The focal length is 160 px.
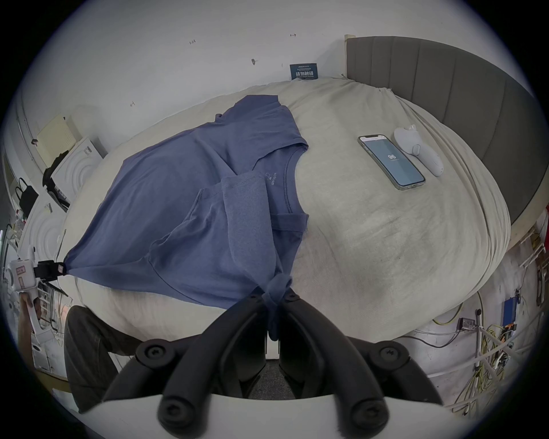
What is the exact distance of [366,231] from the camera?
17.2 cm

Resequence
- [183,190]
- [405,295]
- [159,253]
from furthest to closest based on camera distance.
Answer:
[183,190] → [159,253] → [405,295]

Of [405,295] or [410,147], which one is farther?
[410,147]

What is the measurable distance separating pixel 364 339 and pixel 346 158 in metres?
0.262

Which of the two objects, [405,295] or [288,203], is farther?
[288,203]

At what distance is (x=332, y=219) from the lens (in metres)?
0.190

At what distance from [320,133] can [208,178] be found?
0.795ft

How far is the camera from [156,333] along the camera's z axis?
14.2 centimetres

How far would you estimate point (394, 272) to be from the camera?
0.140 meters

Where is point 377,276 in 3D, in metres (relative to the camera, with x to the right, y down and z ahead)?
(0.109, 0.060, 0.143)

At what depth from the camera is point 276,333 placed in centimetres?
8.7

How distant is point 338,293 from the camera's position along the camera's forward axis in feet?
0.472

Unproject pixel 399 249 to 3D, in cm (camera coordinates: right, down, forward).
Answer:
(14.5, 3.5, 15.1)

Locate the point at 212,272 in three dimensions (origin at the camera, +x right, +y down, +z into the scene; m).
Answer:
(-0.069, 0.058, 0.166)

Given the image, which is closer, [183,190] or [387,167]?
[387,167]

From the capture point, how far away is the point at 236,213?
0.176m

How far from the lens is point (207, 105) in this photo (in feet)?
2.127

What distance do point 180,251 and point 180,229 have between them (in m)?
0.029

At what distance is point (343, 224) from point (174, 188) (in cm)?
29.8

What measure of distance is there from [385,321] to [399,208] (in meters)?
0.146

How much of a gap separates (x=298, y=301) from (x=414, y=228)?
0.188 m

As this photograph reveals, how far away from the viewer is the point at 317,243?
0.580ft

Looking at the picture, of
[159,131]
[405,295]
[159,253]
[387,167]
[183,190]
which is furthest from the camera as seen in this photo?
[159,131]
